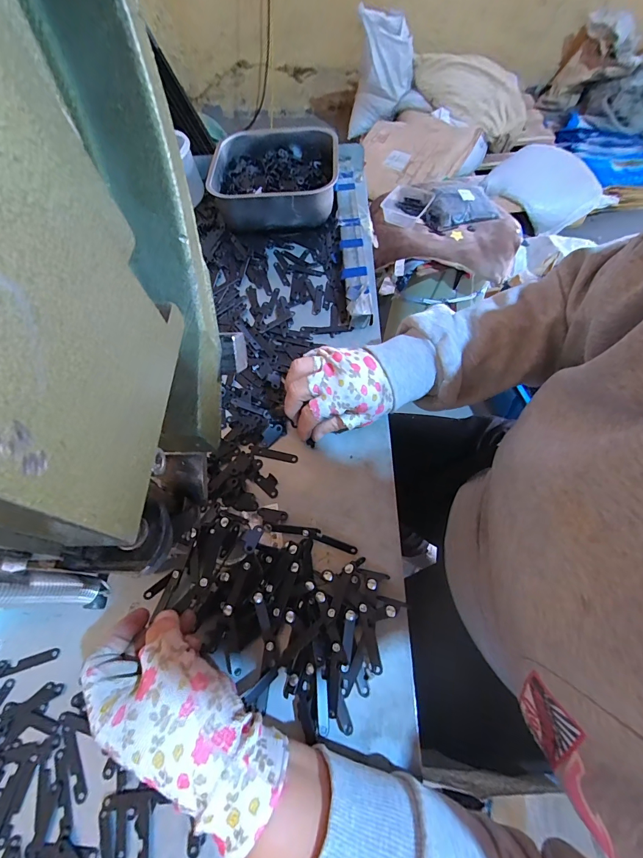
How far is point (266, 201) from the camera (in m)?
0.512
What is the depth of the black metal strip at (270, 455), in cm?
37.7
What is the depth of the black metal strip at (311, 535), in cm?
33.1
